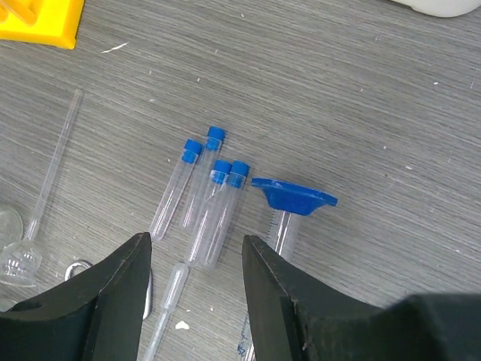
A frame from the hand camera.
Which is farther from the gripper's fingertips, the yellow rack near 29,12 or the blue-capped test tube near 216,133?
The yellow rack.
In image coordinates, must the blue-capped test tube move up or down to reach the plastic pipette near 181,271?
Down.
When the plastic pipette is moved to the yellow rack near 29,12, does it go right or left in the photo?
Left.
